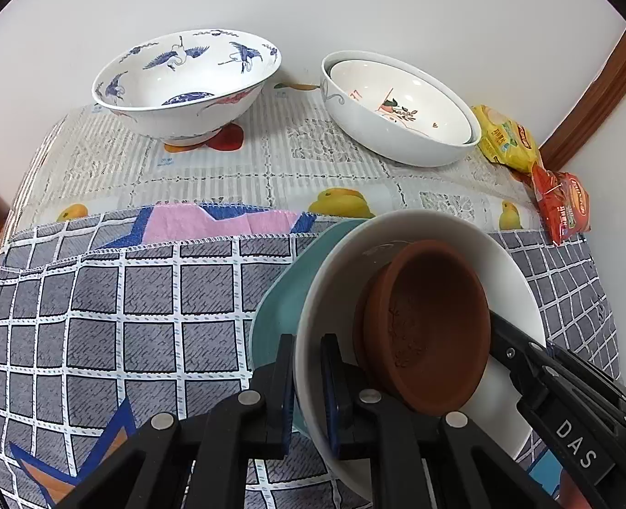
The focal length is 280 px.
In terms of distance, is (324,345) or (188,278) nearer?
(324,345)

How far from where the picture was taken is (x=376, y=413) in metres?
0.067

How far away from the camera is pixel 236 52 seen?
0.819ft

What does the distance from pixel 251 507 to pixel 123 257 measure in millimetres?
190

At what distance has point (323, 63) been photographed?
0.822 feet

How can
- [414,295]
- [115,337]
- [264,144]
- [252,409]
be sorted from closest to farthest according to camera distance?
[252,409], [414,295], [115,337], [264,144]

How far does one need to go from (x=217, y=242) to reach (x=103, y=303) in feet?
0.313

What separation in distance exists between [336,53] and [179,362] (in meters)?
0.352

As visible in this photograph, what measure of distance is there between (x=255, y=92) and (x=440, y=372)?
241 mm

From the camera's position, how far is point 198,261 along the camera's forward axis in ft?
0.606

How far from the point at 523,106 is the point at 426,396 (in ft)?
2.007

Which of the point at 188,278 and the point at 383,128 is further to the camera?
the point at 383,128

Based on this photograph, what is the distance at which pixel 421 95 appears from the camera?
324mm

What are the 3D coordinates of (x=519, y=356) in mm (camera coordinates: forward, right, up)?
(94, 92, -43)

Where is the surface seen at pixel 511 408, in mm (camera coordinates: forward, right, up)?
(96, 98, -73)

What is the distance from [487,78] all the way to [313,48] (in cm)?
30.8

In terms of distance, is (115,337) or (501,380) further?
(115,337)

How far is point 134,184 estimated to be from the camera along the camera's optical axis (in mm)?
214

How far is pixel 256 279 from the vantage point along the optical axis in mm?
191

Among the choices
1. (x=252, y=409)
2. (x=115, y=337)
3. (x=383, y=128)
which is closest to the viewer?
(x=252, y=409)

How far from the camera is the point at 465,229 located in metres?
0.118

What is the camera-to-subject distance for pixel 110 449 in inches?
4.24

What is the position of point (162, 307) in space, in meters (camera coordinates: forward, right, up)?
(0.168, -0.101, -0.034)
